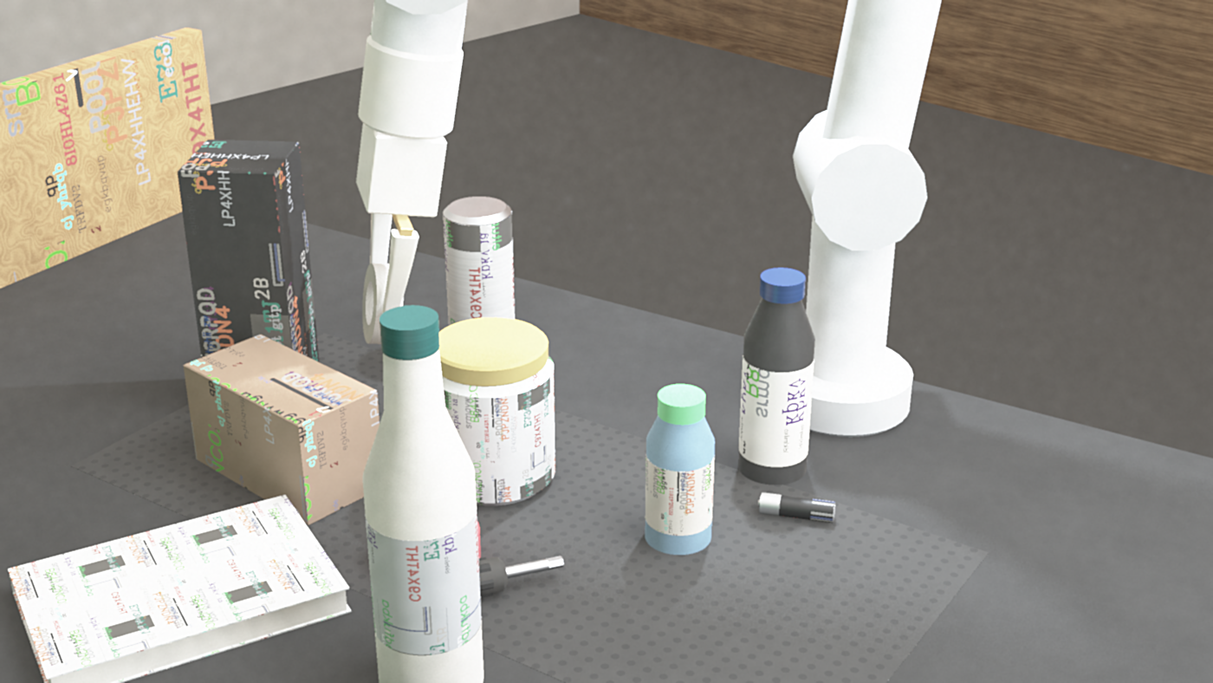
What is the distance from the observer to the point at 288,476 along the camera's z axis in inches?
40.28

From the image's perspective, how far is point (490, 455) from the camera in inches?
40.38

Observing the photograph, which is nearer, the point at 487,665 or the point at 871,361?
the point at 487,665

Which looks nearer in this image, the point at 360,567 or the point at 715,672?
the point at 715,672

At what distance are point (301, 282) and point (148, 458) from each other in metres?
0.170

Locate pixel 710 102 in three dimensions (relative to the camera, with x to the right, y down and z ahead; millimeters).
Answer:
(284, -654, 4193)

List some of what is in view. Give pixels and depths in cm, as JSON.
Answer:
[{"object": "bottle", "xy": [679, 473], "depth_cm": 97.0}, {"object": "book", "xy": [176, 594], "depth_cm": 92.7}]

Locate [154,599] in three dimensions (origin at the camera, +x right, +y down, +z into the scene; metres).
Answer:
(-0.273, 0.155, 0.923)

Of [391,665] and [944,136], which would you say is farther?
[944,136]

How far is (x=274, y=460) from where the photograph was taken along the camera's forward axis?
1029mm

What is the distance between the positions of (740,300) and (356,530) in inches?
81.38

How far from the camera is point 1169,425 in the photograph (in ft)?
8.474

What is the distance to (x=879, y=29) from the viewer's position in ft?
3.352

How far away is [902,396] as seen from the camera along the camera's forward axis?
3.731 ft

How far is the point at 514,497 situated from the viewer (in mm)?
1044

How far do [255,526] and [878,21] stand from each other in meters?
0.529

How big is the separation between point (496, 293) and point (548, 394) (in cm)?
18.2

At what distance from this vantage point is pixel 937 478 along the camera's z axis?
108.3 cm
